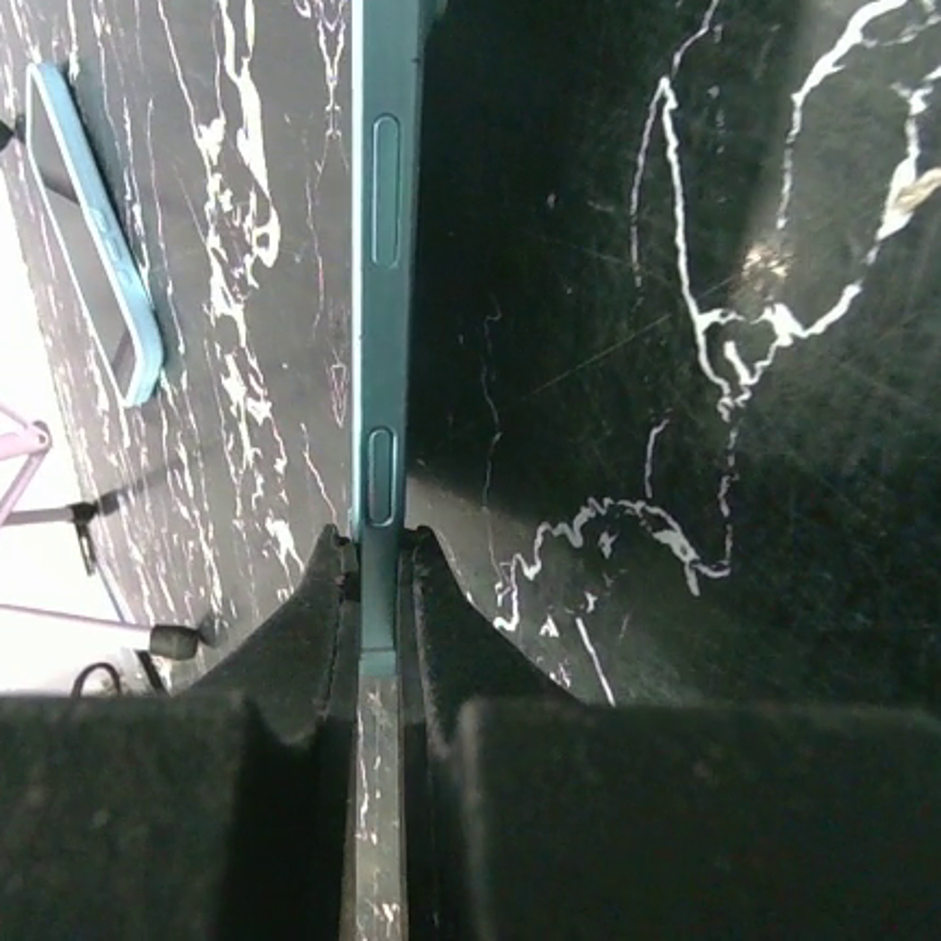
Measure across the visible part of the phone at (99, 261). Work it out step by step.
True span ≈ 16.9 cm
Opposite edges: (28, 70), (150, 396)
Span in pixels = √((150 − 28)² + (396 − 70)²) = 348 px
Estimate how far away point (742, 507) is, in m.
0.111
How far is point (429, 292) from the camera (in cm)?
16.4
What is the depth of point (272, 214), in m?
0.218
